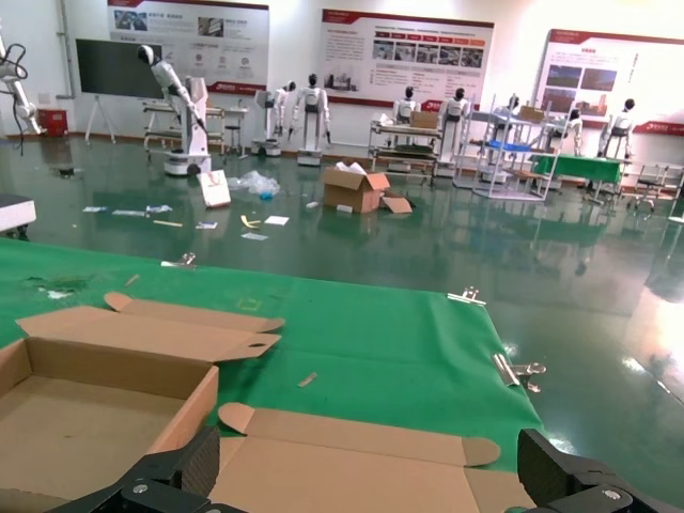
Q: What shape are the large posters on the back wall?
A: Rectangular
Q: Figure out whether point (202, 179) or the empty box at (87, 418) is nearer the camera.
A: the empty box at (87, 418)
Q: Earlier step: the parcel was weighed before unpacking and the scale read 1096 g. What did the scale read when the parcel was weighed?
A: The scale read 1096 g.
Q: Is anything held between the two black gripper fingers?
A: No, nothing is gripped
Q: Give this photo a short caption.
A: Cardboard packaging in a robotics workspace
